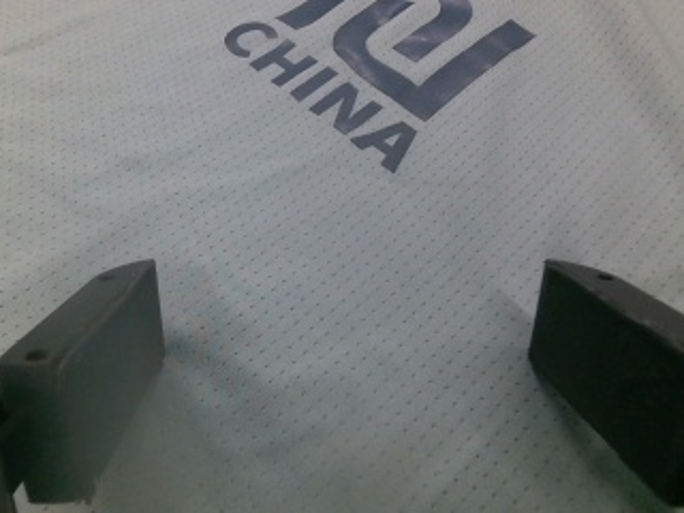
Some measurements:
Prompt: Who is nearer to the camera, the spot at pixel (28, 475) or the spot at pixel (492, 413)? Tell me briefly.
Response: The spot at pixel (28, 475), I think.

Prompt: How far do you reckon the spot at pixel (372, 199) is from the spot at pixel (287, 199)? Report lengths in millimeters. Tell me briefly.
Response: Straight line: 27mm.

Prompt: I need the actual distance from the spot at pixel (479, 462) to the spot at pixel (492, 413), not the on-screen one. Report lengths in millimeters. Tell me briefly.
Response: approx 11mm

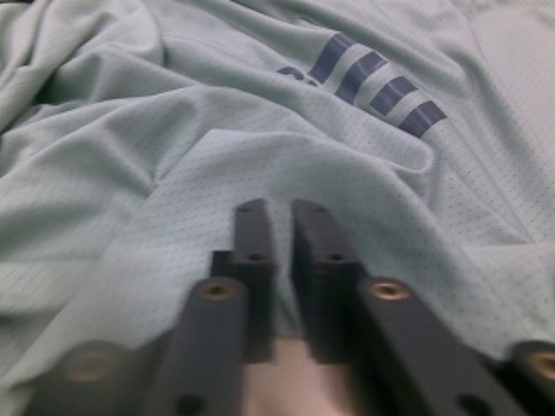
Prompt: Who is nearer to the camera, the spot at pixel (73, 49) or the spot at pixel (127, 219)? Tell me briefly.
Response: The spot at pixel (127, 219), I think.

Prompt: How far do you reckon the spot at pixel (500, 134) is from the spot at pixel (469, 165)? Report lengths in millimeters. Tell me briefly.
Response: Straight line: 36mm.

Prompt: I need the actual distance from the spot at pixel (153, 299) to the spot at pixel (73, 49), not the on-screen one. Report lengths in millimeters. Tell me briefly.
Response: approx 136mm

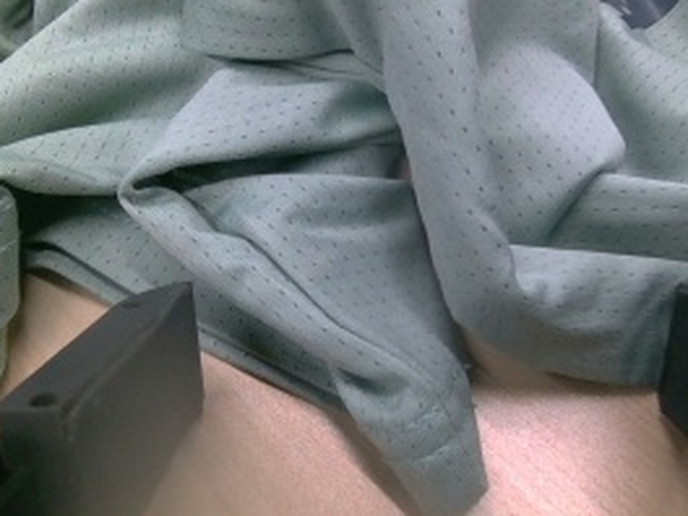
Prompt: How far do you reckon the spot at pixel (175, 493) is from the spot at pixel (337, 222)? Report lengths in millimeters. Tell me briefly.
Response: Straight line: 53mm.

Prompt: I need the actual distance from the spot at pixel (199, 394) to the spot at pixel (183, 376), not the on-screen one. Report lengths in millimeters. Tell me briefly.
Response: approx 19mm

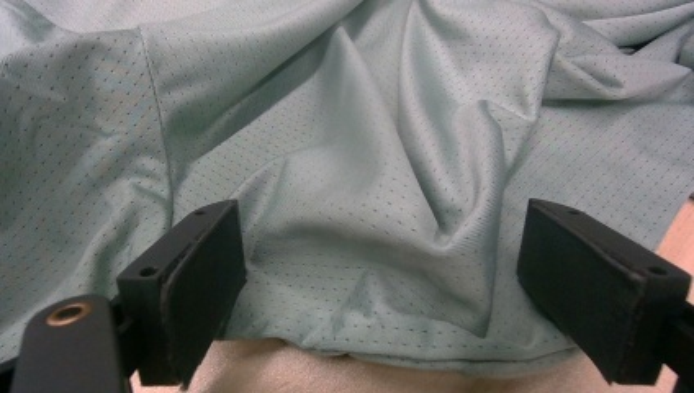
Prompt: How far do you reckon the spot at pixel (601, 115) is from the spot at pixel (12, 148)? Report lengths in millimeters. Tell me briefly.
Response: Straight line: 188mm.

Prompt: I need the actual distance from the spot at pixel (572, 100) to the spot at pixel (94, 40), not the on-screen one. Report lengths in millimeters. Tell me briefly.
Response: approx 161mm

